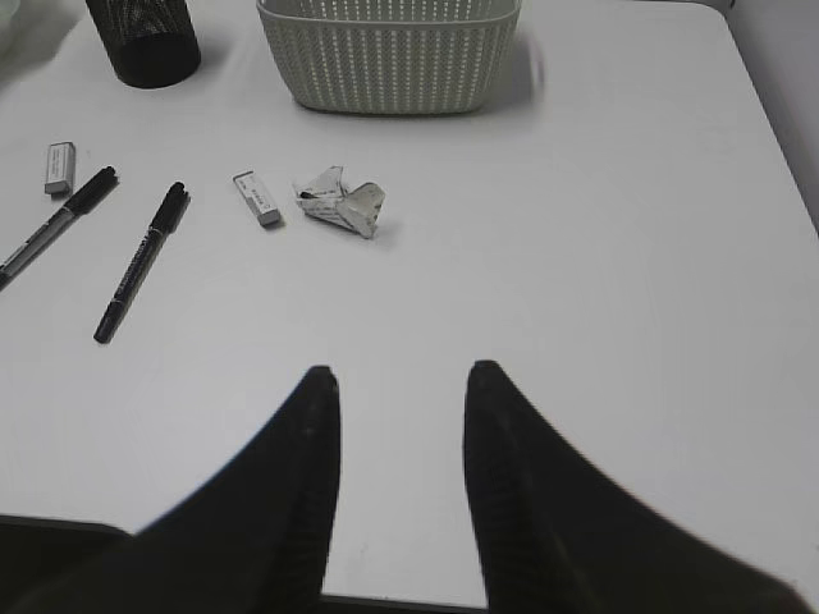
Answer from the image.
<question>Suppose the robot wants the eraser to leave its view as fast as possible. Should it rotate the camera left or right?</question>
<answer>right</answer>
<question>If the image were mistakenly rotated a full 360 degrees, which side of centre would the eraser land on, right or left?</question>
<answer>left</answer>
